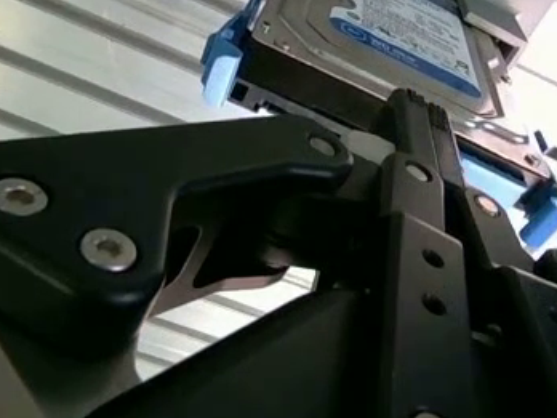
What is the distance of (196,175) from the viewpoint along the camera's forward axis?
9.4cm

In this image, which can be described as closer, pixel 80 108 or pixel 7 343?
pixel 7 343

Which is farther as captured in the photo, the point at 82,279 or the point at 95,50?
the point at 95,50

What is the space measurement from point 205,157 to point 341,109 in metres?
0.093

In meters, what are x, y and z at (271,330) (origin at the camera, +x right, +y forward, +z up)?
(-0.001, 0.080, -0.015)

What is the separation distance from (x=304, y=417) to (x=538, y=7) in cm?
28.8

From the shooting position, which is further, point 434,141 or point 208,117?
point 208,117

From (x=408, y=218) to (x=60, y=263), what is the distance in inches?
2.00

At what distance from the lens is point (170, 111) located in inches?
14.55

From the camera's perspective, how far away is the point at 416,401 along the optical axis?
0.068 m

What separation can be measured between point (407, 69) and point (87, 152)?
0.435ft

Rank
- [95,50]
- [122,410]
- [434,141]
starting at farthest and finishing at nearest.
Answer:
[95,50] → [434,141] → [122,410]

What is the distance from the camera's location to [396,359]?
2.81 inches

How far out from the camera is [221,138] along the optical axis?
0.341ft

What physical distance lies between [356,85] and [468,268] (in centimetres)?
8.5

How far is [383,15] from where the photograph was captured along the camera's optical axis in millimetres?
230

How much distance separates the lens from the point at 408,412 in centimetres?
6.6

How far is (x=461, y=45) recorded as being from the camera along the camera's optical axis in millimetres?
243

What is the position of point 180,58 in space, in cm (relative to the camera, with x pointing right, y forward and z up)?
(-5.3, 35.0, 8.2)

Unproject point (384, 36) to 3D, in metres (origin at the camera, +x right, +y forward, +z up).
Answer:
(0.037, 0.213, 0.060)

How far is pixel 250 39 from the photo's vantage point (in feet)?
0.573

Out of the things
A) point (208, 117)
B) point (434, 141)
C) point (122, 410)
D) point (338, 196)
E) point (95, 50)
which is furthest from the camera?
point (208, 117)

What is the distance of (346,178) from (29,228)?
0.183 ft
